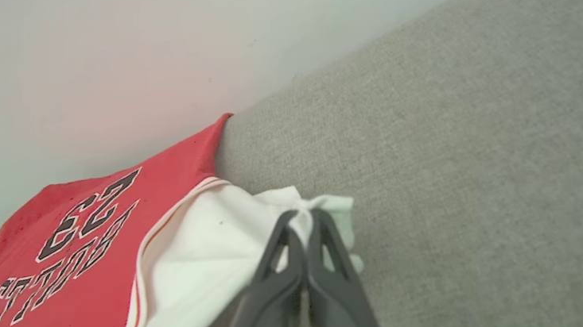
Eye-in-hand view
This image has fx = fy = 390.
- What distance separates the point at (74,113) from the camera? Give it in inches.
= 18.8
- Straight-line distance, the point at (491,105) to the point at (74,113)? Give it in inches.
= 18.2
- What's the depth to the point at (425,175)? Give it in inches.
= 7.4
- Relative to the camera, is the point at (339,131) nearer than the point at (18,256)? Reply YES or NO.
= YES.
